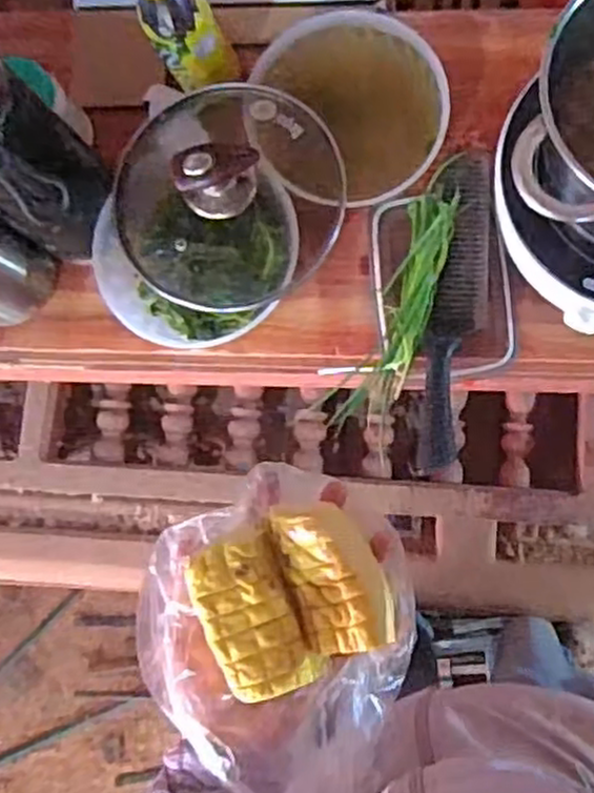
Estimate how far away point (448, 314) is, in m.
0.695
